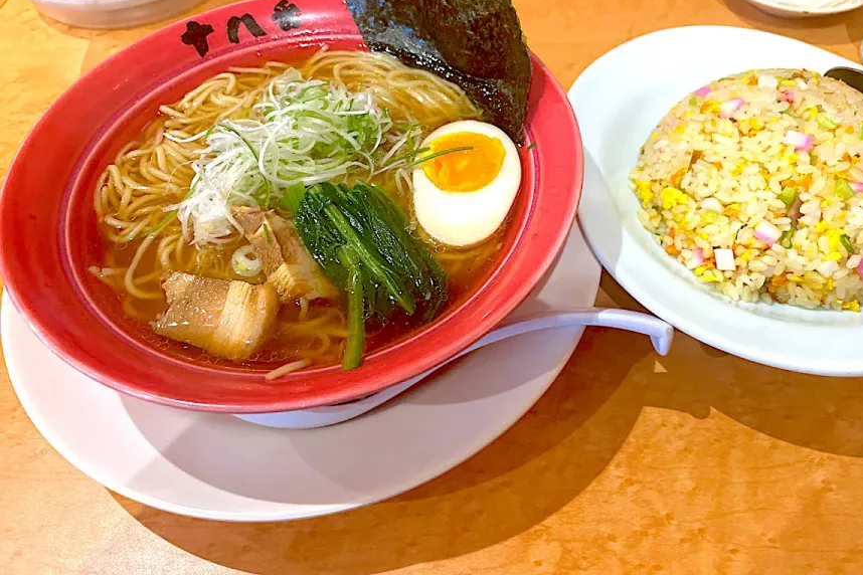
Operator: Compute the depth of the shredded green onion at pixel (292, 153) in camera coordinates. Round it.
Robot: Approximately 0.34 meters
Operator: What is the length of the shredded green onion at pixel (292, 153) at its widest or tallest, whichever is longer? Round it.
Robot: Approximately 0.10 meters
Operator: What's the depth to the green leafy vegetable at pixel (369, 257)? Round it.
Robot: Approximately 0.30 meters
